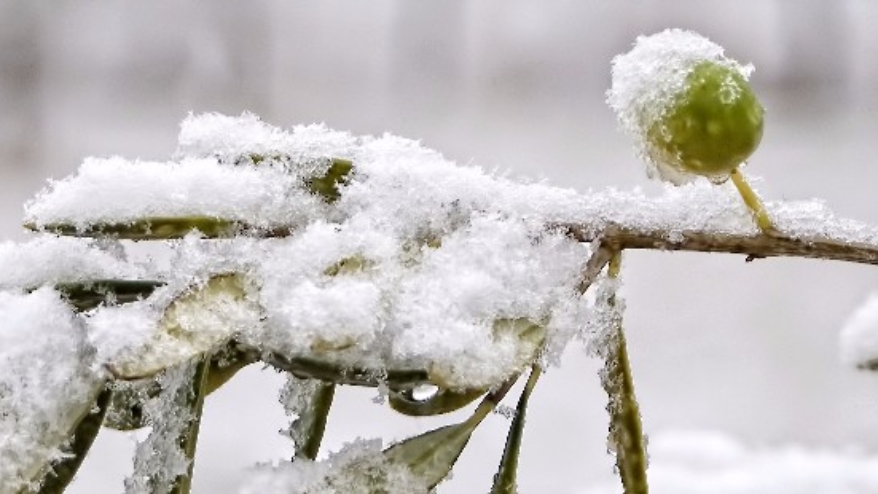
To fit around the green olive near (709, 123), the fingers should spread 1.6 cm.
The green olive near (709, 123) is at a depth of 27.3 cm.
